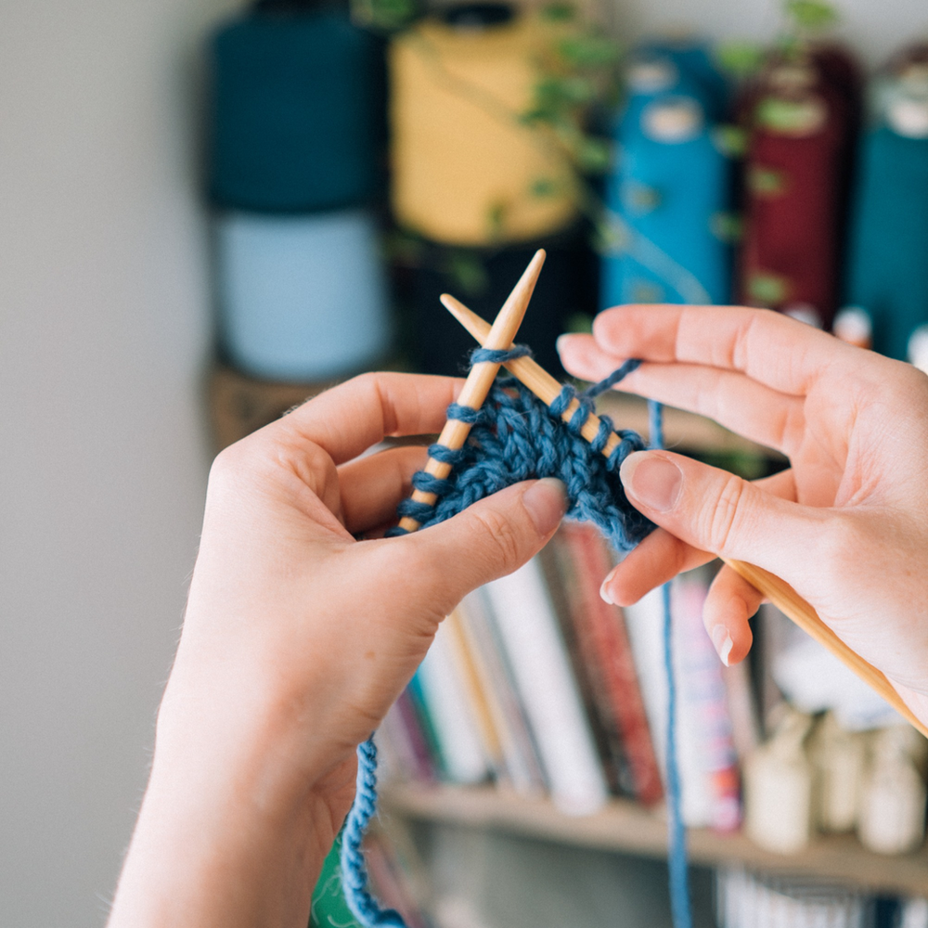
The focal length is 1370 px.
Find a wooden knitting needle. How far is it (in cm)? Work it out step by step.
Pixel: (481, 377)
Edges: (408, 530), (542, 251)
Span in the image = √((542 - 408)² + (530 - 251)²) = 310 px
Physical span ≈ 9.5 cm
Distance = focal length · physical span / span in the image = 1370 · 9.5 / 310 = 42.0 cm
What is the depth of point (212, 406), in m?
0.612
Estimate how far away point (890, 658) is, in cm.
41.3
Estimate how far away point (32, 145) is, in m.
0.503
